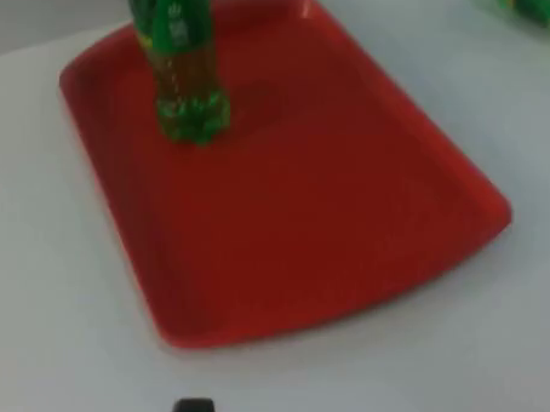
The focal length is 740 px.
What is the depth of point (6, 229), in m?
0.568
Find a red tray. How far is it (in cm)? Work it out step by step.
Position in the image: (333, 200)
Edges: (115, 219), (410, 101)
Size in the image = sqrt((410 - 115)^2 + (219 - 101)^2) = 318 px
True size ≈ 25.2 cm
Distance = focal length * true size / size in the image = 740 * 25.2 / 318 = 58.6 cm
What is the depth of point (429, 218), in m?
0.526
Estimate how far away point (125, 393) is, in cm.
46.3
